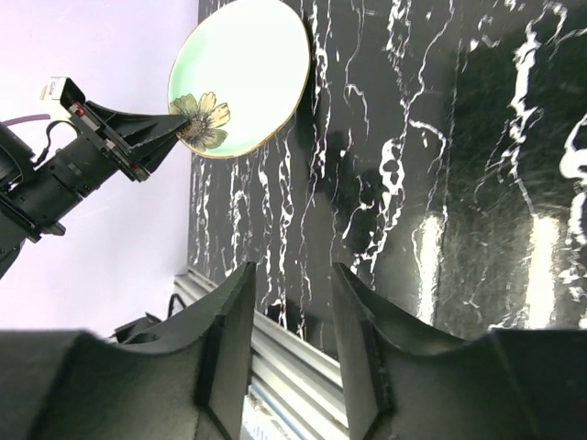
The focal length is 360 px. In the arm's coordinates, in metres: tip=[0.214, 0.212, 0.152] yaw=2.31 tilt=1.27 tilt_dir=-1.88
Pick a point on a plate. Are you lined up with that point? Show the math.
Plate: at (241, 68)
Going straight down, the gripper lands at: (485, 265)
Offset right in the picture ≈ -0.257 m
Offset up in the picture ≈ 0.238 m
Picture right, in the arm's axes = (cos(yaw), sin(yaw)) = (cos(2.31), sin(2.31)) = (-0.674, 0.739)
Picture up, in the arm's axes = (-sin(yaw), cos(yaw)) = (-0.739, -0.674)
Move = offset right × picture right + offset up × picture up = -0.257 × (-0.674, 0.739) + 0.238 × (-0.739, -0.674) = (-0.003, -0.350) m
New position = tip + move = (0.214, 0.212) + (-0.003, -0.350) = (0.211, -0.138) m
Distance to move = √((-0.003)² + (-0.350)²) = 0.350 m
Lined up (within 0.02 m)? 0.350 ≥ 0.02, so no
